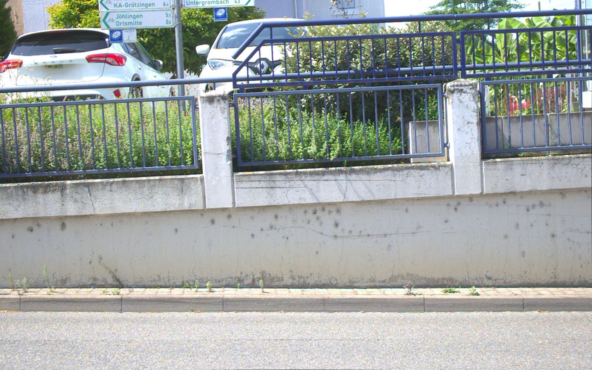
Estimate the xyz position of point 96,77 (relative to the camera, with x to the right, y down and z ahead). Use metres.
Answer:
(-2.50, -1.30, 13.34)

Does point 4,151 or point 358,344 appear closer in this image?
point 358,344

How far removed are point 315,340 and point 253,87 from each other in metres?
3.01

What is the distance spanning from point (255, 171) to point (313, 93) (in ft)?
3.35

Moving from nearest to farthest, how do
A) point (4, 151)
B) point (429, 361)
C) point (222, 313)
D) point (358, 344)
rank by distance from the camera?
1. point (429, 361)
2. point (358, 344)
3. point (222, 313)
4. point (4, 151)

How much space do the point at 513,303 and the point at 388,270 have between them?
131 cm

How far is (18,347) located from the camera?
8.56 m

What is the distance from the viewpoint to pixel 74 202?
35.2 ft

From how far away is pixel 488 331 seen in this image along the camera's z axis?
9.50 metres

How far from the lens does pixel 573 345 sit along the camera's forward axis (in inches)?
348

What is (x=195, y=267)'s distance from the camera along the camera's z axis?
10.9m

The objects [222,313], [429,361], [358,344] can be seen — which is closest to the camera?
[429,361]

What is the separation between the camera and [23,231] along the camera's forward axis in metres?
10.9

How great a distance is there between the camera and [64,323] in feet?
32.1

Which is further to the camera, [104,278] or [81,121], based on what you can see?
[81,121]

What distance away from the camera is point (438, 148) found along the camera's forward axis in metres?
11.1

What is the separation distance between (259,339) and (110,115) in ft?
13.2

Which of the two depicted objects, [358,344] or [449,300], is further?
[449,300]

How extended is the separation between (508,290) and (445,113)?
6.51 feet

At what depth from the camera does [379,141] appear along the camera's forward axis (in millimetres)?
11115

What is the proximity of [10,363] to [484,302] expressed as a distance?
15.7 feet

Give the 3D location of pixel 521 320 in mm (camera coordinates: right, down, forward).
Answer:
(2213, 1346, 10280)

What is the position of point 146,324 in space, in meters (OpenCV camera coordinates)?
(-1.37, 1.32, 9.77)
